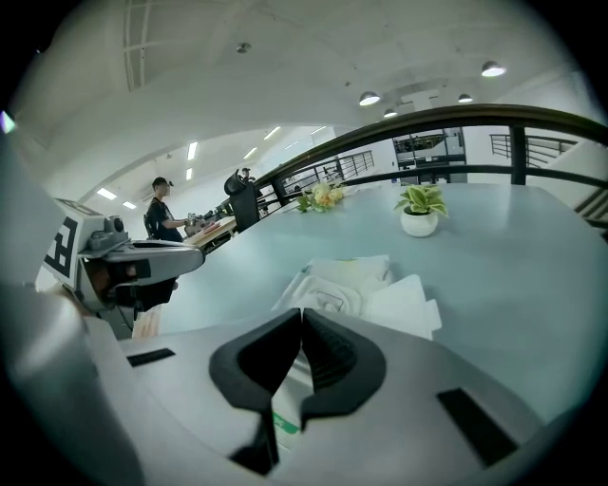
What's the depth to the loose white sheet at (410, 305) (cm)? Approximately 8.5 cm
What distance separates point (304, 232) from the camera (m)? Approximately 0.397 m
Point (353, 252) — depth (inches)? Approximately 9.3 in
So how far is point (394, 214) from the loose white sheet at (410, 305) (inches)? Approximately 10.8 in
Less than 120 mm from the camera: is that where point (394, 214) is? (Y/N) N
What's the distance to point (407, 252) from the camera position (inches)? Approximately 7.4 in
